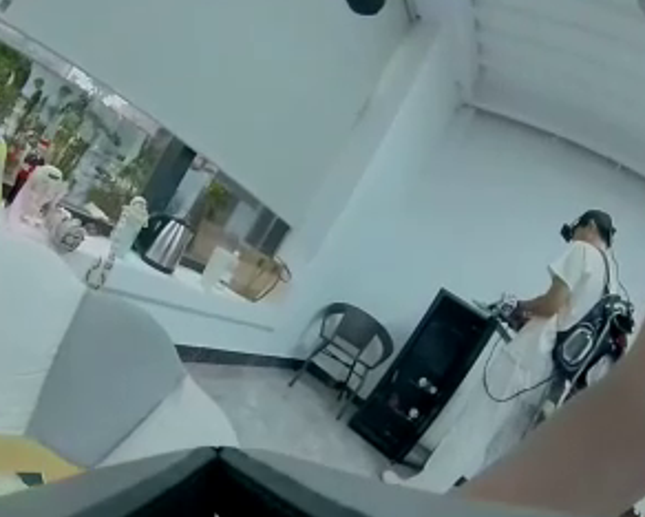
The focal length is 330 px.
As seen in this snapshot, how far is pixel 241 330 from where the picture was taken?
76.80 inches

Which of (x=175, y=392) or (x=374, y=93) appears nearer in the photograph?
(x=175, y=392)

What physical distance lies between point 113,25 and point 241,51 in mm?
618

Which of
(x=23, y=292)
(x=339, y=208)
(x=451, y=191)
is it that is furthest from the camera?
(x=451, y=191)

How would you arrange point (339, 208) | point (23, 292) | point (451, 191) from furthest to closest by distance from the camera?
point (451, 191) → point (339, 208) → point (23, 292)

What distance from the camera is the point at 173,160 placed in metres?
1.35

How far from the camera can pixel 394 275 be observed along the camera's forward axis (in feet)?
10.64

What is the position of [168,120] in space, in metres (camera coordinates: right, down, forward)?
(-0.584, -0.573, 1.193)

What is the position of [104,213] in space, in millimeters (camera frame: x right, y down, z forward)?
(-946, -223, 1260)

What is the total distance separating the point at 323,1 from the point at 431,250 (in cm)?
230.2

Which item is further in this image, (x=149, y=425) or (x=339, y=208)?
(x=339, y=208)

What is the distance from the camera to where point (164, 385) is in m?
0.54

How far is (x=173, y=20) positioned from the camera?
1.02 metres

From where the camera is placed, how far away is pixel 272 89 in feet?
5.28

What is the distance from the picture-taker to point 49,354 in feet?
1.42

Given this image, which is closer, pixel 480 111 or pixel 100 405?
pixel 100 405

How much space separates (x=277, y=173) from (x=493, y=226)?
233.1 centimetres

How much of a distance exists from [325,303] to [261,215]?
103.5 centimetres

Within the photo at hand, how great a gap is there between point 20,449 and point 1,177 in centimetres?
82.4

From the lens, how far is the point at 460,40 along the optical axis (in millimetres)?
2938

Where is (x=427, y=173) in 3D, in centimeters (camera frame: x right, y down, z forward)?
(108.2, -86.0, 348.0)

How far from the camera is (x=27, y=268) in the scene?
0.44m

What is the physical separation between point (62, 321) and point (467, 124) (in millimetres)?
4028
